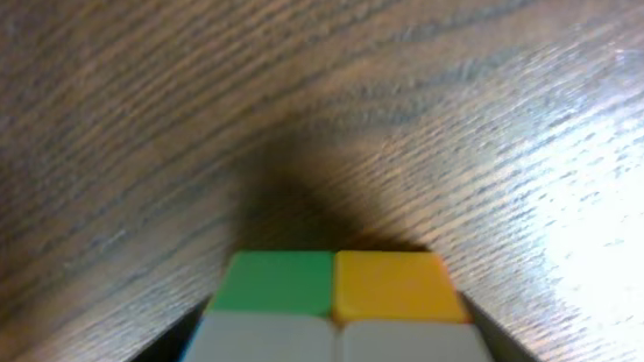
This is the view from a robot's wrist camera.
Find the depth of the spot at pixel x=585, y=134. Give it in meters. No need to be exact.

Roughly 0.08 m.

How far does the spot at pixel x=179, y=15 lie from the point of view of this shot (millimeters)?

Roughly 78 mm.

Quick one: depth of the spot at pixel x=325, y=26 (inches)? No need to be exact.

Roughly 3 in.

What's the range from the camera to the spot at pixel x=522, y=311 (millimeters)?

Roughly 97 mm.

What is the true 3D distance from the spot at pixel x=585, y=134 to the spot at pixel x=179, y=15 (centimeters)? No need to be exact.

Roughly 9 cm.

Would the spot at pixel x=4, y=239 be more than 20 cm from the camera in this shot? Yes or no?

No.

